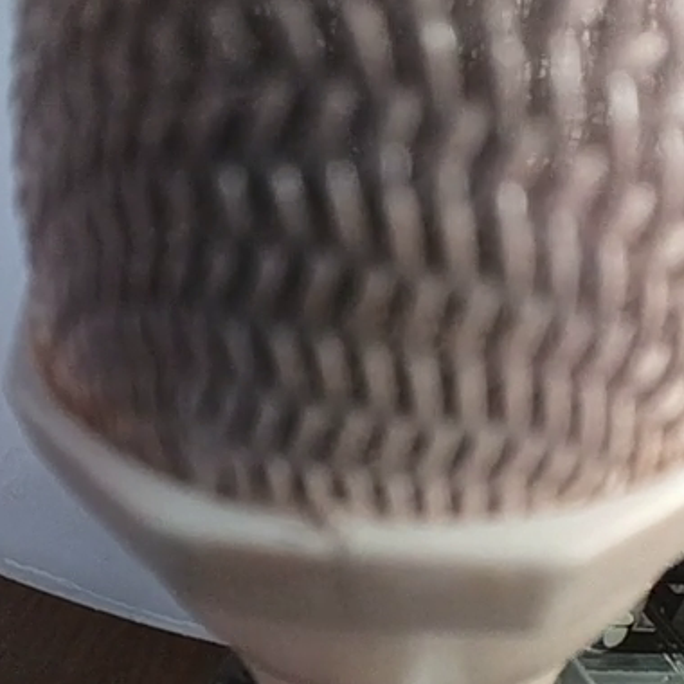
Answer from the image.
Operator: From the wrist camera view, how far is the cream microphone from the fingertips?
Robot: 8.0 centimetres
